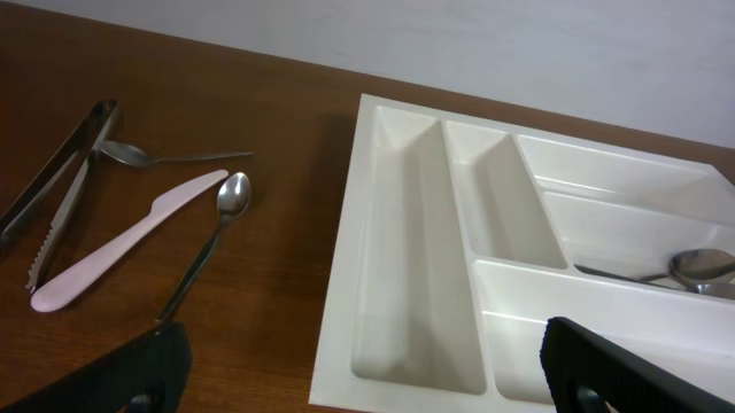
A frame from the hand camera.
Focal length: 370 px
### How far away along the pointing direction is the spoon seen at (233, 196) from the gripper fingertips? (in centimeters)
20.9 centimeters.

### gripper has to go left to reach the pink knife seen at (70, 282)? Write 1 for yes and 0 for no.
1

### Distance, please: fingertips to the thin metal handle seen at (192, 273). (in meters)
0.210 meters.

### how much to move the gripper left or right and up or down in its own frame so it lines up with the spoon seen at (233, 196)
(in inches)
Left: 4.4 inches, down: 2.2 inches.

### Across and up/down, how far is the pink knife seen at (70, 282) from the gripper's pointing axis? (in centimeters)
Left: 18.9 centimeters, down: 7.4 centimeters.

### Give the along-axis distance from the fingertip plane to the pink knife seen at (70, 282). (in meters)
0.118 meters.

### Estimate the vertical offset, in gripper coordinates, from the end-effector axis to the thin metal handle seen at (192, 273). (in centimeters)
Down: 8.6 centimeters.

